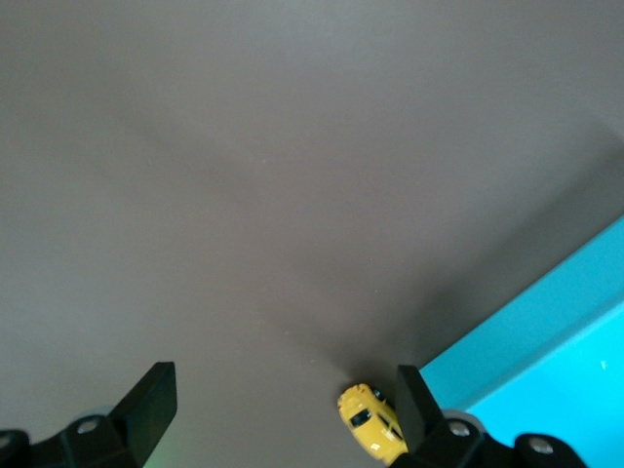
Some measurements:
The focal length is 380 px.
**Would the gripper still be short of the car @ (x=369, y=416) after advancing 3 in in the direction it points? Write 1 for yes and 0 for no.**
1

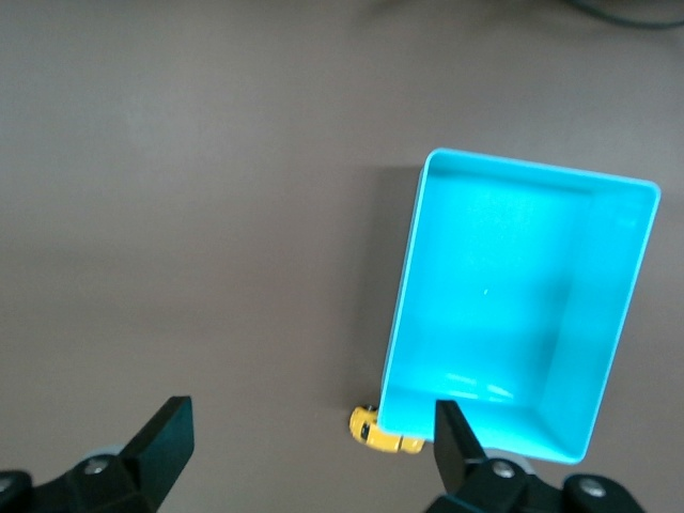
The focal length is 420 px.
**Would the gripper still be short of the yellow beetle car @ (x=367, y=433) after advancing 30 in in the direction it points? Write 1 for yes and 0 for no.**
0

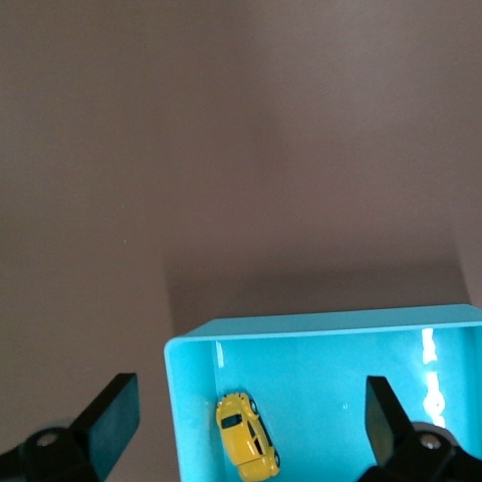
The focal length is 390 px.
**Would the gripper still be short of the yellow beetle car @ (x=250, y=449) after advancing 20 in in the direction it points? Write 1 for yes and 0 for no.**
0

